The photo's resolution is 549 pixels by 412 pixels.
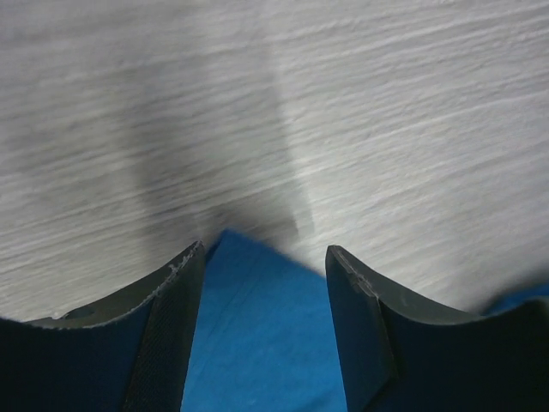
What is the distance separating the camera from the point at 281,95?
0.489ft

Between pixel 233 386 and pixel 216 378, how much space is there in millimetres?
11

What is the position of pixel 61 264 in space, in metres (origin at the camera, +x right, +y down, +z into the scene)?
(-0.089, 0.024, 0.138)

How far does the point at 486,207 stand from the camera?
20.5 cm

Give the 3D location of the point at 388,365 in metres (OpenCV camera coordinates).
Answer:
(0.025, 0.035, 0.074)

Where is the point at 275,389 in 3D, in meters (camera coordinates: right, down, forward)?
(0.000, 0.101, 0.187)

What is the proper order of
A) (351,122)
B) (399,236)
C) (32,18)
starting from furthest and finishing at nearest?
(399,236), (351,122), (32,18)

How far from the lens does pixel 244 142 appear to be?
149 millimetres

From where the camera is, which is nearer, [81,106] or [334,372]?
[81,106]

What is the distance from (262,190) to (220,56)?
60mm

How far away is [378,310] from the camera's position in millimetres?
81

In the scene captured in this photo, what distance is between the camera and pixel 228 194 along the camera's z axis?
15.3cm

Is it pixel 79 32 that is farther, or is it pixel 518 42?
pixel 518 42

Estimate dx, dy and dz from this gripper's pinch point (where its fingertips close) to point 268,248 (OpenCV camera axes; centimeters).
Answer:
(0.0, 0.2, 1.6)

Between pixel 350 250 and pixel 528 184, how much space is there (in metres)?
0.130

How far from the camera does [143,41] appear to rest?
128 mm

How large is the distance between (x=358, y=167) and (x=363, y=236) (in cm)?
3.8

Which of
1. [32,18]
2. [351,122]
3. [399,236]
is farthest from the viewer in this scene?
[399,236]

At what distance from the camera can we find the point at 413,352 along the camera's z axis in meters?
0.062

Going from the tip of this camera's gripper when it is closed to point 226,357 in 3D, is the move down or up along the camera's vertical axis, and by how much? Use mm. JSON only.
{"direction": "down", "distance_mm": 59}

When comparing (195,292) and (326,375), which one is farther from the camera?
(326,375)

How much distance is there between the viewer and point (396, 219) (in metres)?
0.186

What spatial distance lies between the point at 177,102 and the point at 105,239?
0.064m

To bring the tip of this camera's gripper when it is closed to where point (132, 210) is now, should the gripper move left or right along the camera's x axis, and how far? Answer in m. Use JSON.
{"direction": "left", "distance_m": 0.057}

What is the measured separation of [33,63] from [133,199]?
5.9 centimetres

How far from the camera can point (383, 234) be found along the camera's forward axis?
186 mm

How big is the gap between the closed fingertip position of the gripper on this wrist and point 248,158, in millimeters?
41
